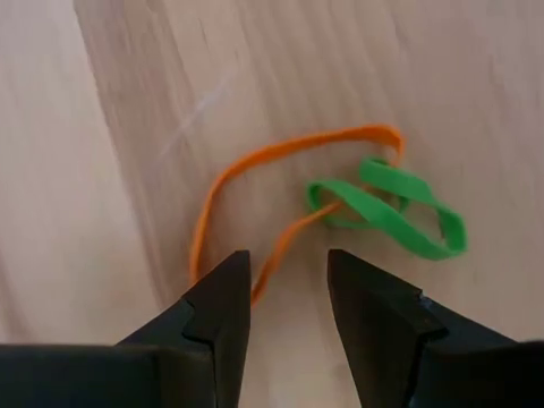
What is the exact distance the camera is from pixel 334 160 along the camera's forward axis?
0.370ft

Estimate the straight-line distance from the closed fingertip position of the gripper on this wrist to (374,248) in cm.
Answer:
2.8

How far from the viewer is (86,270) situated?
107 mm

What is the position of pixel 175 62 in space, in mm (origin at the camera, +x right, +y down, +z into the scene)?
(-29, -42, 107)

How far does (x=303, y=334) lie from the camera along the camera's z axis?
11.4cm

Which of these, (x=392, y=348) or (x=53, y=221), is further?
(x=53, y=221)

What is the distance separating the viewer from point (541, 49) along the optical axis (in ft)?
0.387

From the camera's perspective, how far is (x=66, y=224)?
0.106 meters

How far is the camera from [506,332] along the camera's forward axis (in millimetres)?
121

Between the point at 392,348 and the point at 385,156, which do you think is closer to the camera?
the point at 392,348

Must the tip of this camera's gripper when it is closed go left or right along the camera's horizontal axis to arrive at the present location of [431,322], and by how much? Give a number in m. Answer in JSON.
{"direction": "right", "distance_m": 0.023}

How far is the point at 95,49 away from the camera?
10.5cm

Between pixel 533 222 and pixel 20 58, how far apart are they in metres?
0.165

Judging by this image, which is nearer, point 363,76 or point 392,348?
point 392,348

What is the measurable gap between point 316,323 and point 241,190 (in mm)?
47

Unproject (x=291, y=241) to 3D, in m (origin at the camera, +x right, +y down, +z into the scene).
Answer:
(0.006, 0.012, 0.112)

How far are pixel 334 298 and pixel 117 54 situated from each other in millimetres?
93

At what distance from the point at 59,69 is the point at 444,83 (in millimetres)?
116

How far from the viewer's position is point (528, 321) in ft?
0.399

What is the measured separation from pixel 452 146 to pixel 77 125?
11.4cm

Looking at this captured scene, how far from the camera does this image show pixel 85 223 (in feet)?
0.349

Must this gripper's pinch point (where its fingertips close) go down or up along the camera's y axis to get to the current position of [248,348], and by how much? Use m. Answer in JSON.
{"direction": "down", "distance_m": 0.025}

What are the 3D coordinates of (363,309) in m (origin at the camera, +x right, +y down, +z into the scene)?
(0.020, 0.023, 0.080)

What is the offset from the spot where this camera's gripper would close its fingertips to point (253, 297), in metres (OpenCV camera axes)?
(-0.010, 0.008, 0.001)
